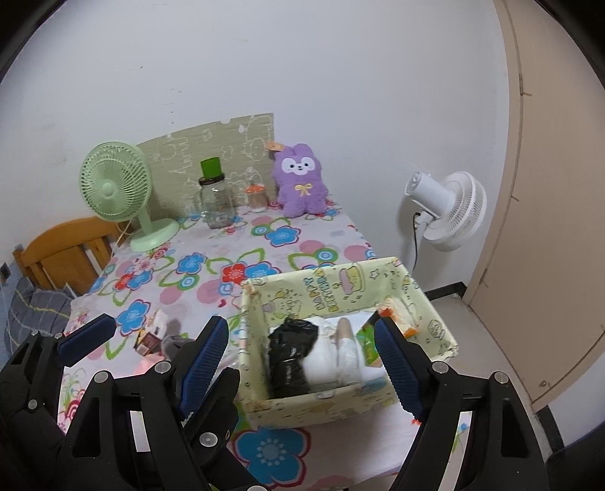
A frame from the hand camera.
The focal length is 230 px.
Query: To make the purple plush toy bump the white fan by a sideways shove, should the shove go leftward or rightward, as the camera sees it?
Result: rightward
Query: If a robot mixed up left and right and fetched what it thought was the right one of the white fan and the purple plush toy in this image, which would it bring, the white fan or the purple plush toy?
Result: the purple plush toy
